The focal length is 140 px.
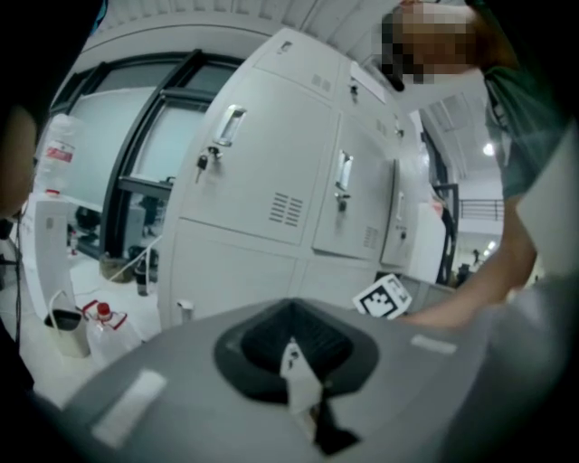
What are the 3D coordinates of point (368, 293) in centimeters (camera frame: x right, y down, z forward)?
(13.8, 10.9, 21.1)

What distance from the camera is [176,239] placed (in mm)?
217

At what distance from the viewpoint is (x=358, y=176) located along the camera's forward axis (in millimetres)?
355

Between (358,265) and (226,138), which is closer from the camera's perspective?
(226,138)

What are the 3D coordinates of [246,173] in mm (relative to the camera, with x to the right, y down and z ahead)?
(-89, -119, 254)

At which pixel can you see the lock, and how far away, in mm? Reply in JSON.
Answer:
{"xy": [203, 163], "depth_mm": 195}

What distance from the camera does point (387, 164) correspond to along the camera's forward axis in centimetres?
41.1

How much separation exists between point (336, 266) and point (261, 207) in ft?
0.81

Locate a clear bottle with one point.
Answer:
[60, 154]

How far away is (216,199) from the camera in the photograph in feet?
0.78

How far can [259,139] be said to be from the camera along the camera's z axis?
0.840 feet

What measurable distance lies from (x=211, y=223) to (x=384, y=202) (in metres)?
0.52

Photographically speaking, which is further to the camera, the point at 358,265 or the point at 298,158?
the point at 358,265

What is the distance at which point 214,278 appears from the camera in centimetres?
24.8

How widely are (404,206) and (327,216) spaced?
1.299 feet

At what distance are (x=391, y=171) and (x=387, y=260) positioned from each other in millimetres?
333

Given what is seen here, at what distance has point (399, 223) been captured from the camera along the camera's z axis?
0.43 m

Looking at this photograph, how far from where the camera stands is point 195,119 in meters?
0.77

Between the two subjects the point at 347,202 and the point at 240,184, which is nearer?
the point at 240,184
